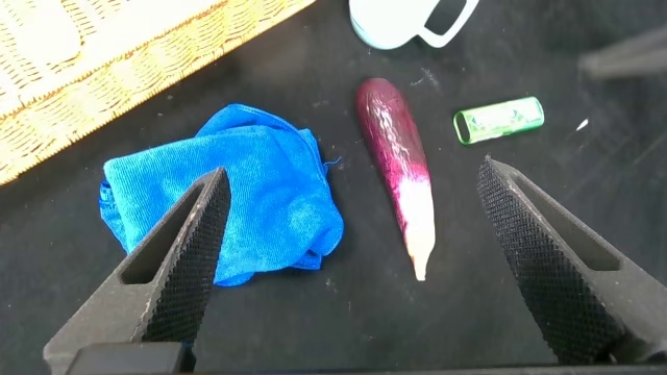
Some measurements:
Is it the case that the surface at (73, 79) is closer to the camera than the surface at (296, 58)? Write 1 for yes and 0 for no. 1
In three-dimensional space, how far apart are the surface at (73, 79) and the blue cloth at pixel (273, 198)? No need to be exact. 0.15 m
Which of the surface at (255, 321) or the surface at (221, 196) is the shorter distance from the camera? The surface at (221, 196)
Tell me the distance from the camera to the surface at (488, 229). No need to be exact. 0.30 m
